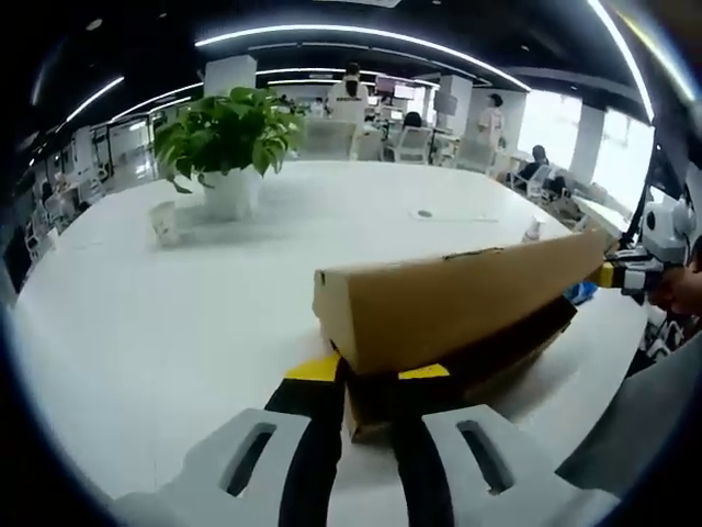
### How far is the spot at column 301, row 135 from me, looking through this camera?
20.4 inches.

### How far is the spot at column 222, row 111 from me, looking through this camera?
12.1 inches.

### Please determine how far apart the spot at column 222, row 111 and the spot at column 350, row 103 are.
99.0 inches.

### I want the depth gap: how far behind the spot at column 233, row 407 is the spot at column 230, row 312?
4.1 inches.

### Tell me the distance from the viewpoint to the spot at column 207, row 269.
13.5 inches.

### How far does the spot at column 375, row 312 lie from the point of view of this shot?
3.4 inches.

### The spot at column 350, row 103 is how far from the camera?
91.1 inches.

